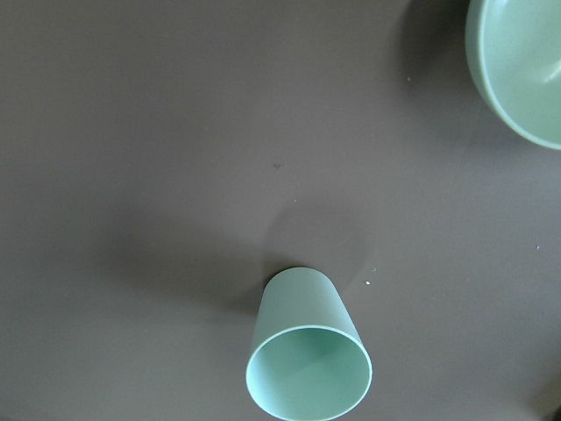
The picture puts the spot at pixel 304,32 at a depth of 9.7 inches.
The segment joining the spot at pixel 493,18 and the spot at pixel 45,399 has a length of 17.7 inches.
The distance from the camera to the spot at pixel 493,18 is 9.5 inches.
